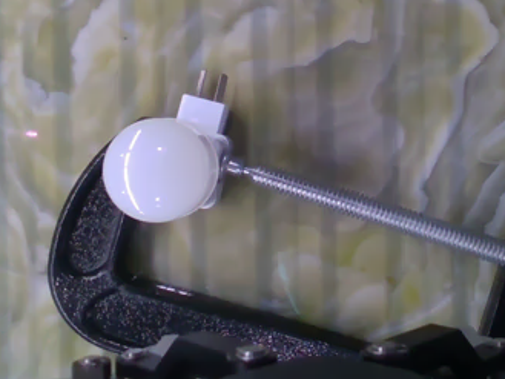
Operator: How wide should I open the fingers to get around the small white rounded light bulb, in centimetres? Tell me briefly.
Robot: roughly 5 cm
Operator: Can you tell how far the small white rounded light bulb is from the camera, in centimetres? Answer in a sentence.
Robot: The camera is 32 cm from the small white rounded light bulb.
